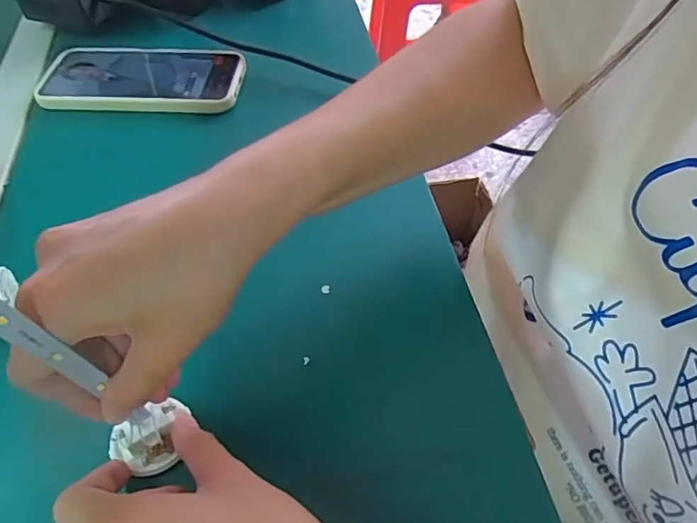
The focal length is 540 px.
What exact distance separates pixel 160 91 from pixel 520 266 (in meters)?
0.32

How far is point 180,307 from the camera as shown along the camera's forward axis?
0.19m

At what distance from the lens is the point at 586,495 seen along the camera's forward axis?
0.920 ft

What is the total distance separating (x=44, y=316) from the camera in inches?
7.22

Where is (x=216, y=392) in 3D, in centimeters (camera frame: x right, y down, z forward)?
(-6.8, 6.8, 27.8)

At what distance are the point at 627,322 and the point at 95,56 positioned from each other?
1.531 ft

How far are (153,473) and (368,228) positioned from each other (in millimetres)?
180

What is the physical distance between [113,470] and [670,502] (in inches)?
9.26

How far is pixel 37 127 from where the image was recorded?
445 mm

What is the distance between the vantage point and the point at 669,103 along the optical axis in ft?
0.69

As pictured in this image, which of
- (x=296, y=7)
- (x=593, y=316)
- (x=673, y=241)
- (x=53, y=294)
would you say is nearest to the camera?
(x=53, y=294)

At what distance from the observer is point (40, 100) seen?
43.8 cm

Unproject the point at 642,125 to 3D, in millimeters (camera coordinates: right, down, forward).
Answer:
(120, -55, 219)

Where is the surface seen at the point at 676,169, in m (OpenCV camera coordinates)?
(0.123, -0.035, 0.202)

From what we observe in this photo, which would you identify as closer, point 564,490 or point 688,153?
point 688,153

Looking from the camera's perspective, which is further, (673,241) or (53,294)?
(673,241)

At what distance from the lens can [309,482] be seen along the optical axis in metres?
0.26

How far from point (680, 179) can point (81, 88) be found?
1.418ft

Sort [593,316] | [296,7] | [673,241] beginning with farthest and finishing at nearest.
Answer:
1. [296,7]
2. [593,316]
3. [673,241]

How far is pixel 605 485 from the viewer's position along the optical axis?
277mm

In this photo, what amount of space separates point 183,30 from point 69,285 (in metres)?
0.37

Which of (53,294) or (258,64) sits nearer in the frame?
(53,294)

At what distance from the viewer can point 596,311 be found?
24.6cm
